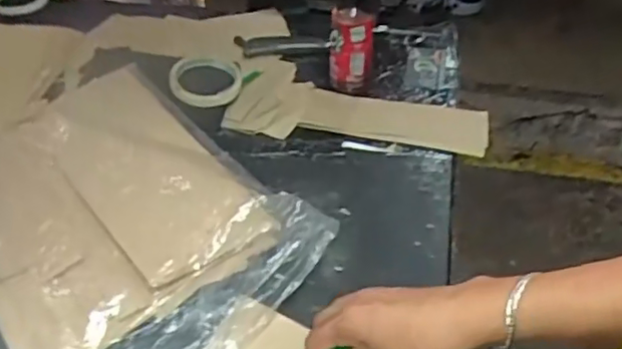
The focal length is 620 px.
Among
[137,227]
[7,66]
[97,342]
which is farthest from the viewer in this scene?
[7,66]

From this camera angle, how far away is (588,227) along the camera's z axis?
188.5 cm

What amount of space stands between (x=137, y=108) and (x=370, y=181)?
1.016ft

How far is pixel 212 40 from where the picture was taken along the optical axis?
97.6 cm

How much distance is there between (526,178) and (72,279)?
1.694 m

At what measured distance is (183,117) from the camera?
2.567ft

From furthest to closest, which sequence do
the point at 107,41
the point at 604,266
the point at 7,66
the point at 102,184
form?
the point at 107,41
the point at 7,66
the point at 102,184
the point at 604,266

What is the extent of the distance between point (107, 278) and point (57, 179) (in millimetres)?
191

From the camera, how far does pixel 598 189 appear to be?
6.392 feet

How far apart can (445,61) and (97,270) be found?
0.569m

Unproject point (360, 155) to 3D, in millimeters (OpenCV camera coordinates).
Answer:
(60, -22, 753)

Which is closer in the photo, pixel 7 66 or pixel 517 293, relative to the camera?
pixel 517 293

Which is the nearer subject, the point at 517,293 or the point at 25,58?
the point at 517,293

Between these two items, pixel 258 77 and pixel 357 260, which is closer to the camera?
pixel 357 260

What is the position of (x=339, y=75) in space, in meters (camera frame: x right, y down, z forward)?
(0.039, -0.136, 0.858)

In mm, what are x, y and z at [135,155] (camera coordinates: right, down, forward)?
(-195, -21, 695)

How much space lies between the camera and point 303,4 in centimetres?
232.1

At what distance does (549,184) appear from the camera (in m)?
2.003

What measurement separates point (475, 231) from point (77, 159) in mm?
1332

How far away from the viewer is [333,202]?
69.5 cm

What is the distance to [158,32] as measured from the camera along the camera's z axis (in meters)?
1.005

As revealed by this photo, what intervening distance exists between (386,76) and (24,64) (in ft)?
1.661

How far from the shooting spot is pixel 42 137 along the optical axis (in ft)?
2.494
